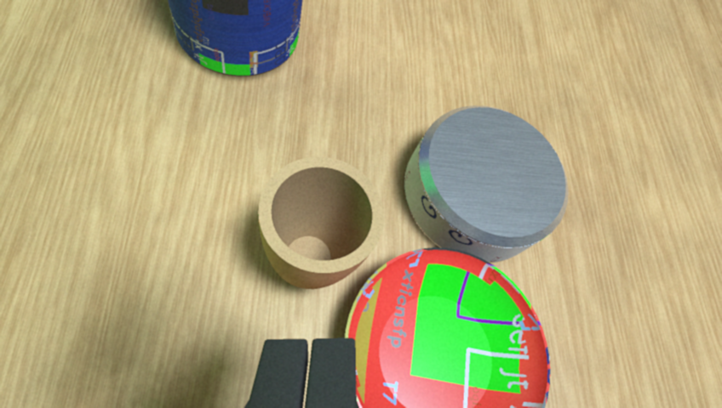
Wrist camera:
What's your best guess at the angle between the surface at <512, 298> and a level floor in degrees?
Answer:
Approximately 55°.
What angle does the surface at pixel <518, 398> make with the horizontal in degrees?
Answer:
Approximately 43°.
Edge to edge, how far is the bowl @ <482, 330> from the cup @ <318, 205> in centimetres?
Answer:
Approximately 0.9 cm.
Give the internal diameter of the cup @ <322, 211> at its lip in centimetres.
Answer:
Approximately 4.0 cm.
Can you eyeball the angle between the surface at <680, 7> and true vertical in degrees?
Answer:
Approximately 90°.
